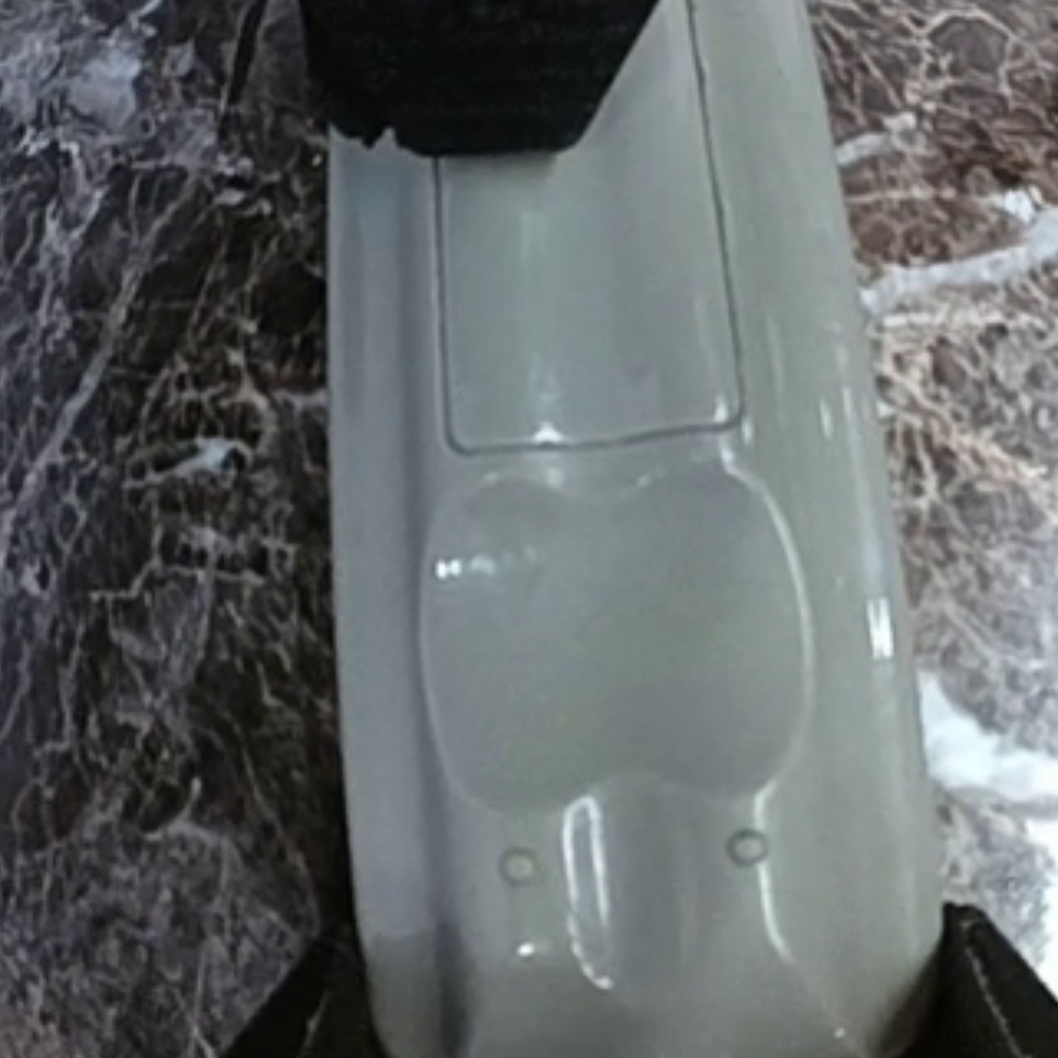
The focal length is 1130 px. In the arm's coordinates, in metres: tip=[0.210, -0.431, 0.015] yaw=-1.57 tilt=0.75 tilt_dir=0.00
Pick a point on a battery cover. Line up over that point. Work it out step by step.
Battery cover: at (585, 271)
Spot straight below the gripper: (659, 974)
Error right in the image ~ -0.005 m
Error up in the image ~ 0.059 m
Image right, in the arm's axes = (cos(yaw), sin(yaw)) = (cos(-1.57), sin(-1.57)) = (0.001, -1.000)
Image up, in the arm's axes = (-sin(yaw), cos(yaw)) = (1.000, 0.001)
Move = error right * image right + error up * image up = -0.005 * (0.001, -1.000) + 0.059 * (1.000, 0.001) = (0.059, 0.005) m
Goal = tip + move = (0.210, -0.431) + (0.059, 0.005) = (0.269, -0.426) m
Length of the move = sqrt(0.059**2 + 0.005**2) = 0.059 m
Lined up before the move (within 0.02 m)? 0.059 >= 0.02, so no
